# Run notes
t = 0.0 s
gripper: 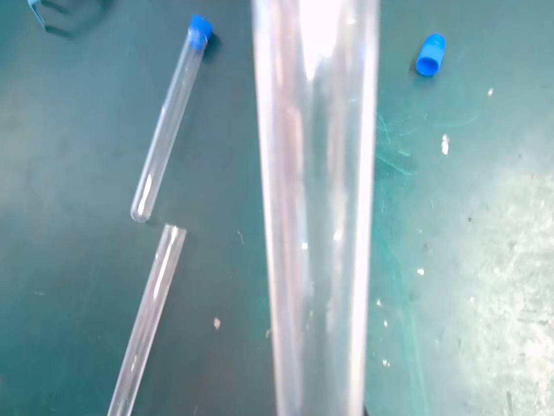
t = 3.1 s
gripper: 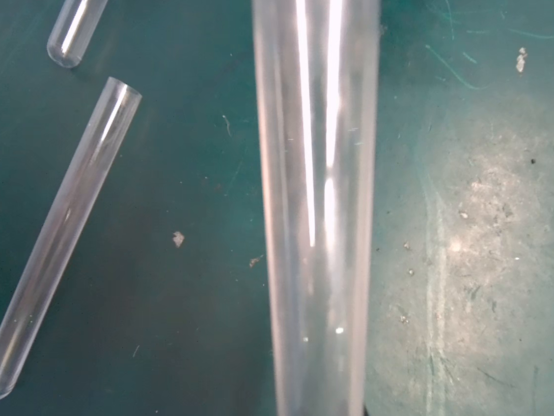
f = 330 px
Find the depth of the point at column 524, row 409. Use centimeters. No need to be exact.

14

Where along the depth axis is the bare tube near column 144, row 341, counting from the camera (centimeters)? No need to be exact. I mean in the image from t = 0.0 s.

24

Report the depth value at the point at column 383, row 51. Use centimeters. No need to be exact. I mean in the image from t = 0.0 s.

23

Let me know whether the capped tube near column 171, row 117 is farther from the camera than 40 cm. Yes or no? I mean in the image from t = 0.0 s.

no

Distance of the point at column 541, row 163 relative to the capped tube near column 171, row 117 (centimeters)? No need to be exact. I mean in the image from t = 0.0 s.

26

